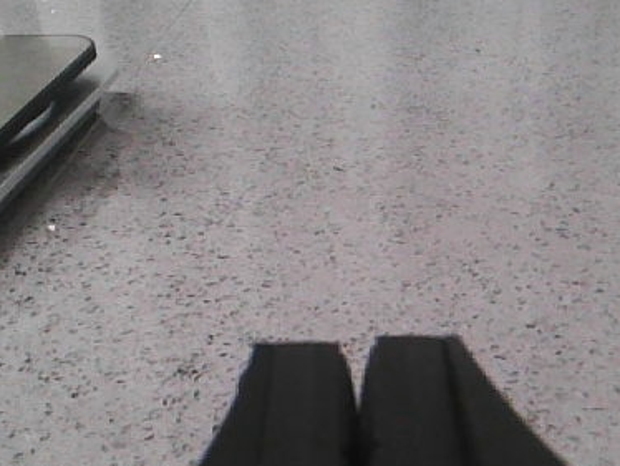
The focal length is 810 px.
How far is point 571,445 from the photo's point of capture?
0.21 meters

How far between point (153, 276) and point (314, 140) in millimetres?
122

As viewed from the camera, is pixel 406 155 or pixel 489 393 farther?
pixel 406 155

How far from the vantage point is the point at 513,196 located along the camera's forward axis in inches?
12.83

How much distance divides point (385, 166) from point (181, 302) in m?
0.12

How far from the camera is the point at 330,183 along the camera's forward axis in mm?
345

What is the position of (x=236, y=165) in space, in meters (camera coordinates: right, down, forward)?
(-0.033, -0.030, 0.364)

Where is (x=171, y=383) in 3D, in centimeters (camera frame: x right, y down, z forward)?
(-4.0, 4.4, 24.4)

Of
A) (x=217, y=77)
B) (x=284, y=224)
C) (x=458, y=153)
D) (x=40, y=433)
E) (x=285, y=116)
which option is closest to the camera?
(x=40, y=433)

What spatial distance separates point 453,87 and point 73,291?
0.23 meters

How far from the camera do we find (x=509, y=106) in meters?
0.40

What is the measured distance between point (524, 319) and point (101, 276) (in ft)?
0.48

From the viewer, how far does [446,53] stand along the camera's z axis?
0.48m

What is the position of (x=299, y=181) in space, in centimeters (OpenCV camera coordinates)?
(-0.5, -2.2, 34.8)

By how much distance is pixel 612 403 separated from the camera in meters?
0.23

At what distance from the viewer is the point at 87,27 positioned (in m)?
0.56

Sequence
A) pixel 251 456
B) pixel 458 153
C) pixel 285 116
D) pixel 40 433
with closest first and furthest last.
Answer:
pixel 251 456, pixel 40 433, pixel 458 153, pixel 285 116

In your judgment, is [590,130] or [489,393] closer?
[489,393]

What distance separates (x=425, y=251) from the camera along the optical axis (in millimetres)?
295

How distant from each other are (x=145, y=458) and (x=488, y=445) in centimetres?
15.7

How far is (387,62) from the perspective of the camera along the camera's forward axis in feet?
1.54

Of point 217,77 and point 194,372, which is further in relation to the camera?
point 217,77

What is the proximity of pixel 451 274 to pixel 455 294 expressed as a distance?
0.01m
